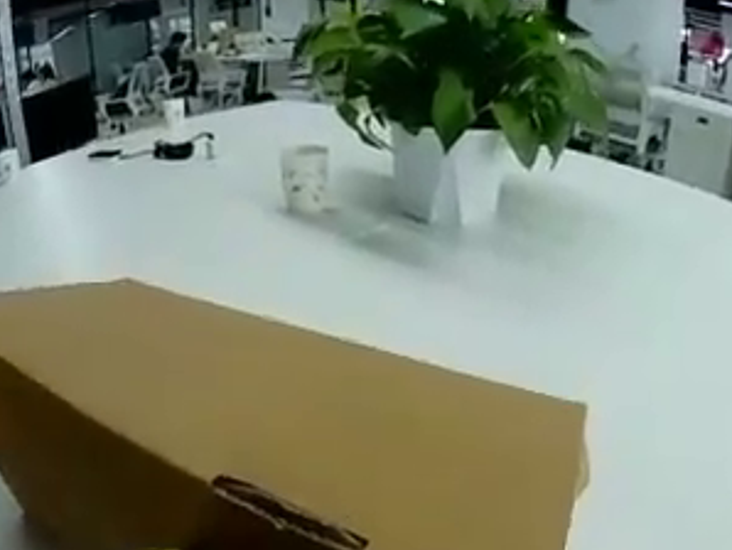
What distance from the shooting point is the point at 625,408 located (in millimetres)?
339

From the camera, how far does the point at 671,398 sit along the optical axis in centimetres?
34.5

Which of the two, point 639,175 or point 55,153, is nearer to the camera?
point 639,175

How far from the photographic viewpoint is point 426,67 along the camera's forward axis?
540mm

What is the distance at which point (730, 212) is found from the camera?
2.509 ft

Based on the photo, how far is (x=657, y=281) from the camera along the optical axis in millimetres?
521

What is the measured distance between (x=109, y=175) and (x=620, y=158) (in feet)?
9.801

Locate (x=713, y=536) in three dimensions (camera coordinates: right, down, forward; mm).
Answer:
(209, 150, 229)

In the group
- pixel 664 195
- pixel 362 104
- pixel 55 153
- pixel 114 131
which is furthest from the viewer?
pixel 114 131

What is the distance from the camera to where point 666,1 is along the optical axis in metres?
4.138

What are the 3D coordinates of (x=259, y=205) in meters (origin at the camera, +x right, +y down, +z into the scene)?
(-0.153, -0.102, 0.733)

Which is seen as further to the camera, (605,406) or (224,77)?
(224,77)

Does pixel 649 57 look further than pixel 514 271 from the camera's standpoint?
Yes

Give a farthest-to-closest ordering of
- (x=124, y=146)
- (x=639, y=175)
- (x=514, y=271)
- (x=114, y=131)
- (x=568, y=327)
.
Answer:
(x=114, y=131), (x=124, y=146), (x=639, y=175), (x=514, y=271), (x=568, y=327)

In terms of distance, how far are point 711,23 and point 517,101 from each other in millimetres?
6341

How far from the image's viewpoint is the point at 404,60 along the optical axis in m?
0.541

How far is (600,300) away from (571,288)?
0.115ft

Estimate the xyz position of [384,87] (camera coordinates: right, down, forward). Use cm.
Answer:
(2.1, -21.9, 57.7)

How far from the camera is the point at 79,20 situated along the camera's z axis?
514.5 centimetres

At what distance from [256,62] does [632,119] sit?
392.1 cm

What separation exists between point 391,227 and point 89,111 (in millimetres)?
2308

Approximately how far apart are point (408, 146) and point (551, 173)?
391mm

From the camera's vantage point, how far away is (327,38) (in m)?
0.558
